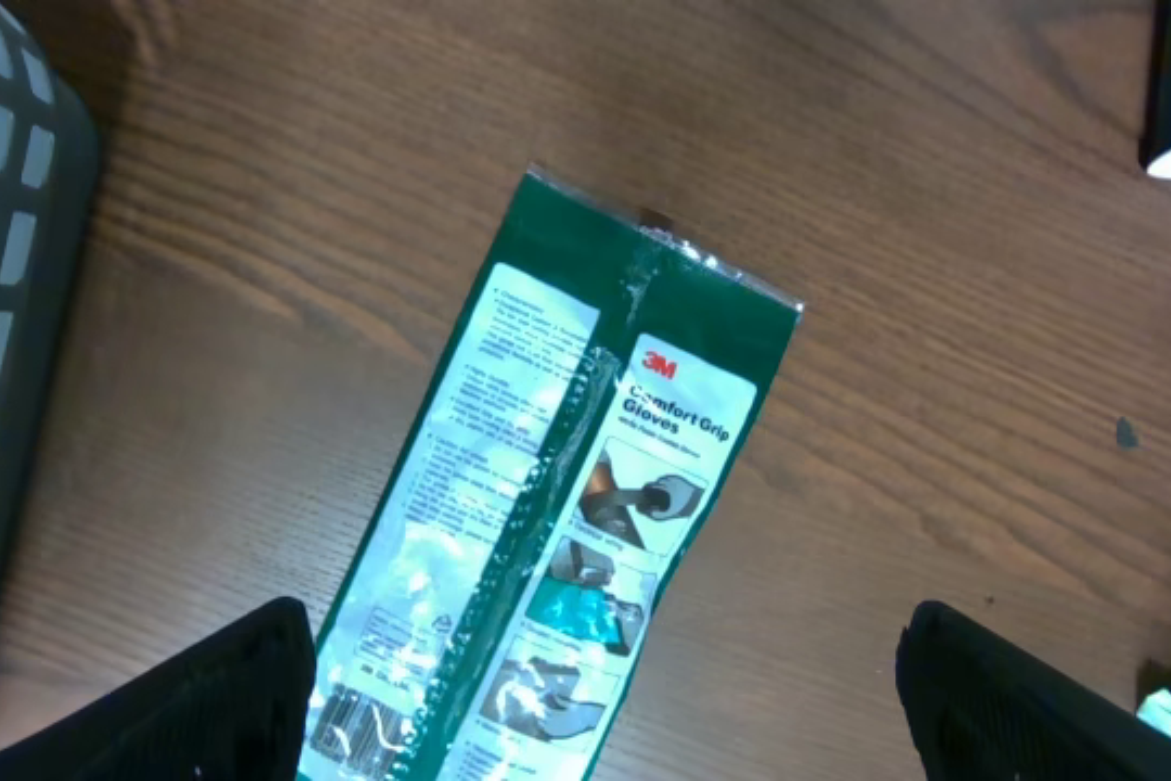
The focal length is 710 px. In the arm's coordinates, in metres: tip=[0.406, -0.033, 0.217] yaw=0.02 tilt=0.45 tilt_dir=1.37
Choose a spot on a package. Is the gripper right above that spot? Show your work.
Package: at (608, 367)
Spot straight below the gripper: (550, 459)
Offset right in the image ≈ 0.025 m
Offset up in the image ≈ 0.040 m
Image right, in the arm's axes = (cos(yaw), sin(yaw)) = (cos(0.02), sin(0.02)) = (1.000, 0.020)
Image up, in the arm's axes = (-sin(yaw), cos(yaw)) = (-0.020, 1.000)
Move = offset right × image right + offset up × image up = 0.025 × (1.000, 0.020) + 0.040 × (-0.020, 1.000) = (0.024, 0.041) m
Target = tip + move = (0.406, -0.033) + (0.024, 0.041) = (0.430, 0.008) m
Distance to move = √(0.024² + 0.041²) = 0.048 m
Lined up (within 0.02 m)? 0.048 ≥ 0.02, so no
